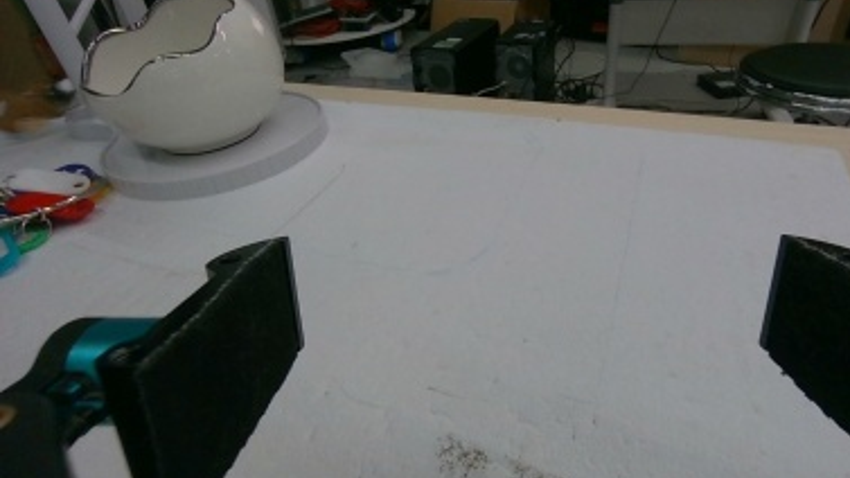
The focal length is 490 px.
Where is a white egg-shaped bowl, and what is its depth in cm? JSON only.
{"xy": [183, 71], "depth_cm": 30.5}
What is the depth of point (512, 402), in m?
0.19
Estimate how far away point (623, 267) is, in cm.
25.4
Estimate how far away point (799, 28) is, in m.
1.65
